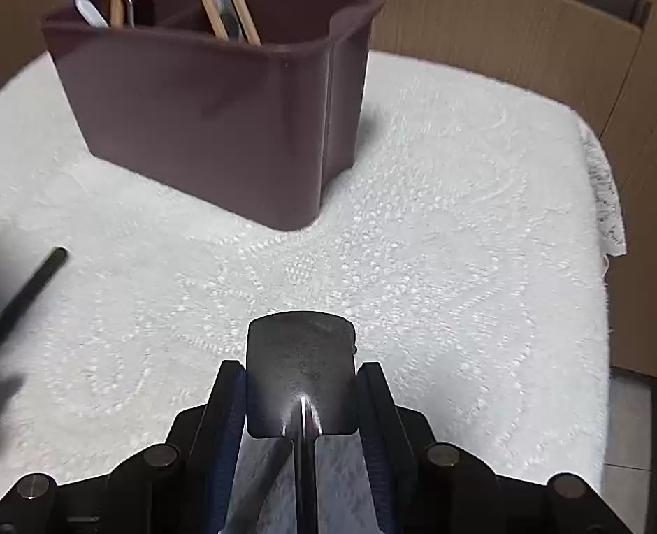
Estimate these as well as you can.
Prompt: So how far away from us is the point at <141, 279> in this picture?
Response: 20.4 cm

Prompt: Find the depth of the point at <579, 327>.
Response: 19.6 cm

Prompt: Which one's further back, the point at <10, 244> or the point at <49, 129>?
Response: The point at <49, 129>

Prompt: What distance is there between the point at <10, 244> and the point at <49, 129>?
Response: 12.3 cm

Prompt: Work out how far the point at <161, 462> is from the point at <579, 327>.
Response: 20.4 cm

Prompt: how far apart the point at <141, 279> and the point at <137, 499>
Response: 16.1 cm

